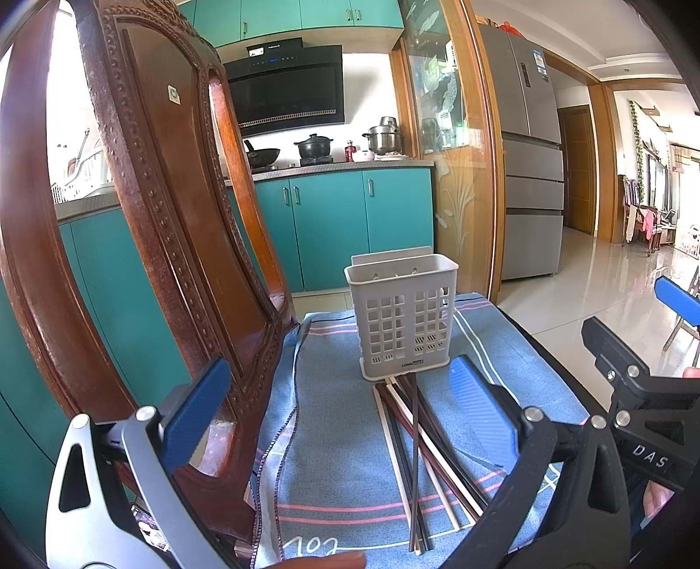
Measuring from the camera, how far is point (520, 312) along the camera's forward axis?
1.270 metres

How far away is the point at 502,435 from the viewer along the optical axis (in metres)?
0.062

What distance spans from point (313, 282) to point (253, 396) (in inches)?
57.42

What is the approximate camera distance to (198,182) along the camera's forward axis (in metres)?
0.255

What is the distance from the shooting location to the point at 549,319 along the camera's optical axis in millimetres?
1150

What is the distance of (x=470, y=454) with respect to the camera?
227mm

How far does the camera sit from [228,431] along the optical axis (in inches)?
7.78

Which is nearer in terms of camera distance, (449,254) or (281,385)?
(281,385)

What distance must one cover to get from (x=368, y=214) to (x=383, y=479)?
1484 millimetres

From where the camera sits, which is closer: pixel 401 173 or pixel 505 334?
pixel 505 334

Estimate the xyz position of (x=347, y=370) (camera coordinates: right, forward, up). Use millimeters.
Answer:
(13, 399, -136)

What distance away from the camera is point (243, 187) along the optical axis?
15.61 inches

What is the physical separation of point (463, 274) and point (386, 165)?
0.765 meters

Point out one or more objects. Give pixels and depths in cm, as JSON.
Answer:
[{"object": "grey utensil basket", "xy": [401, 315], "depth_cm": 34.3}, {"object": "blue striped cloth", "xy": [332, 459], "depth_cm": 25.2}, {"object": "carved wooden chair", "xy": [166, 209], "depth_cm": 18.6}]

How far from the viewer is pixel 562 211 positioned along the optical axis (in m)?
1.443

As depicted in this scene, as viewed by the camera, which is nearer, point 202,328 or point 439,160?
point 202,328

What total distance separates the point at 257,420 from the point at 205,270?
0.159 metres

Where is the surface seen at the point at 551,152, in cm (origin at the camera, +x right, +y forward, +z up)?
(148.9, 126.6, 91.0)
